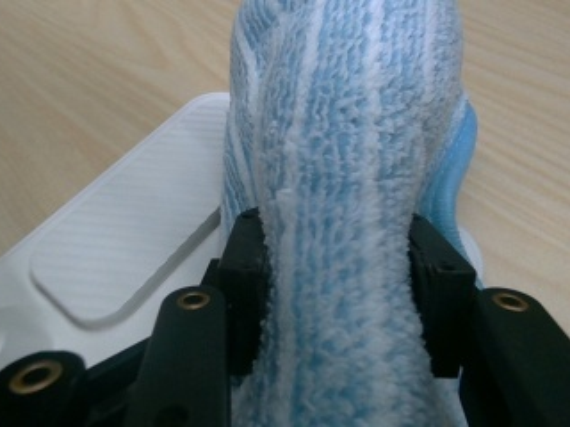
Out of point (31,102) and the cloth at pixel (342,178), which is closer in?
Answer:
The cloth at pixel (342,178)
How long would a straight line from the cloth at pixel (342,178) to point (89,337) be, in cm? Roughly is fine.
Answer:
Around 9 cm
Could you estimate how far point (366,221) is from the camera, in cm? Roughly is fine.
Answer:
Around 7 cm
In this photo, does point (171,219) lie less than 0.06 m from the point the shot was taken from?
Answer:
No
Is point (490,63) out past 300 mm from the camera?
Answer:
No
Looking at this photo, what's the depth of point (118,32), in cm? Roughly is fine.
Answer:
Around 21 cm
